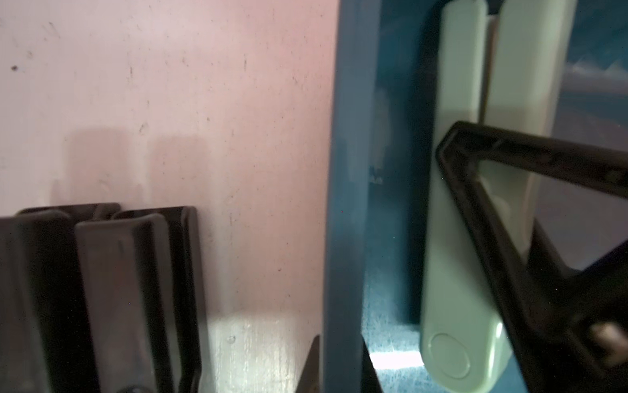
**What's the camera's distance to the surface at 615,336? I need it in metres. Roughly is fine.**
0.06 metres.

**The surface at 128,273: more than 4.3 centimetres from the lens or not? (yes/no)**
Yes.

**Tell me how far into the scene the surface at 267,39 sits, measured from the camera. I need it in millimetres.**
114 millimetres.

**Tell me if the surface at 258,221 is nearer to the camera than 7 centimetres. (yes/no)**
No.

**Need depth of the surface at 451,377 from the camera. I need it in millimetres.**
107 millimetres.

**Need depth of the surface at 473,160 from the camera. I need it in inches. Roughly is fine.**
4 inches.

